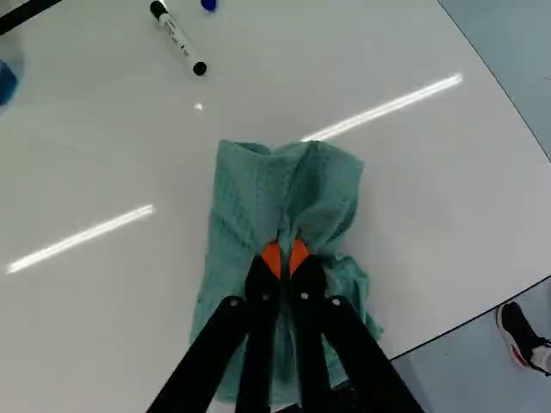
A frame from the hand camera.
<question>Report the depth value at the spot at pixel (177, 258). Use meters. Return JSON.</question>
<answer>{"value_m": 0.214}</answer>
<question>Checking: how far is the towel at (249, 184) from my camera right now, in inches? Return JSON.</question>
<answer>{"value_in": 6.2}</answer>
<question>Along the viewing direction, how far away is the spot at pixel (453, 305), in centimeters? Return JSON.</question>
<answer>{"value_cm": 19.5}</answer>
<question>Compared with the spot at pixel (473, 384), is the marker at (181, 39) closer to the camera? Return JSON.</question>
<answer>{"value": true}</answer>
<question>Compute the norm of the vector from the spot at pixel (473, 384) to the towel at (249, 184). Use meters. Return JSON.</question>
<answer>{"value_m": 1.318}</answer>
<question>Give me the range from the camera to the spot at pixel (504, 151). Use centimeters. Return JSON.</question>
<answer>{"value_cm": 21.4}</answer>
